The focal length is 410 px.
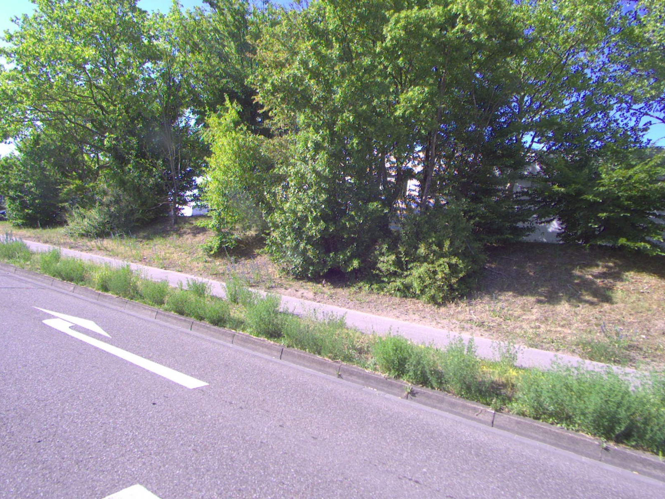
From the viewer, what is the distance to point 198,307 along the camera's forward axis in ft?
23.7

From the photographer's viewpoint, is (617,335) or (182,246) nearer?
(617,335)

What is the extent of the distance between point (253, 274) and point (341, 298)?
3.28 metres

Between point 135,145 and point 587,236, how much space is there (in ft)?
72.2

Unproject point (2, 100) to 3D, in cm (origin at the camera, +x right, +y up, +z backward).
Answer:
(-1467, 636, -1862)

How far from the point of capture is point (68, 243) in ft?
62.1

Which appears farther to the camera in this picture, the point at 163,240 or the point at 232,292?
the point at 163,240

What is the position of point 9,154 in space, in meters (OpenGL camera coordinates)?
(-17.95, 5.04, -23.24)

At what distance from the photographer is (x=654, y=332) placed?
27.1ft

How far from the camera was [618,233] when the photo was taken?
1128 centimetres

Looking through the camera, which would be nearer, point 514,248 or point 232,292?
point 232,292

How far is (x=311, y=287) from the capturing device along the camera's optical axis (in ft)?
39.2

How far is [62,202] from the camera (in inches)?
888

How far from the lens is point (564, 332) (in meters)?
8.54

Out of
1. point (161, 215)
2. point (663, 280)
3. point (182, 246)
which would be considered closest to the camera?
point (663, 280)

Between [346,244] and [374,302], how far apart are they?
7.41 feet

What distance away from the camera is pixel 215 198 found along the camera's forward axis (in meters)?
14.5

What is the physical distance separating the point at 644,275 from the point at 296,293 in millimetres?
9056

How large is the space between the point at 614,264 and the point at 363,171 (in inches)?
293

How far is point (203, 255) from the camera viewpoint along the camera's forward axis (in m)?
15.6

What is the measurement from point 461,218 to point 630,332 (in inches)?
179

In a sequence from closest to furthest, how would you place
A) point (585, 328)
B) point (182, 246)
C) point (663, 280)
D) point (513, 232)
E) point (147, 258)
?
point (585, 328) → point (663, 280) → point (513, 232) → point (147, 258) → point (182, 246)

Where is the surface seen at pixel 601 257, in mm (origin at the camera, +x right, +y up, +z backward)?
(7706, -209, -11630)
